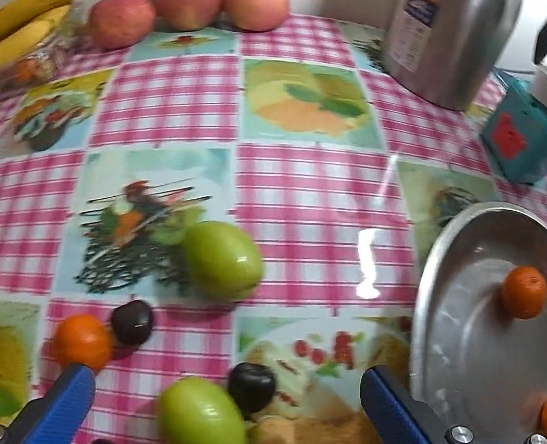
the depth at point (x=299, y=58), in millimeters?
309mm

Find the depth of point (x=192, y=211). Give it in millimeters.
211mm

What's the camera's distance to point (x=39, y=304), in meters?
0.168m

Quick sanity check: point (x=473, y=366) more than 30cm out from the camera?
no

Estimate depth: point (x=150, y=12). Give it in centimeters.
29.4cm

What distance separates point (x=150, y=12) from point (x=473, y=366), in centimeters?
45.3cm

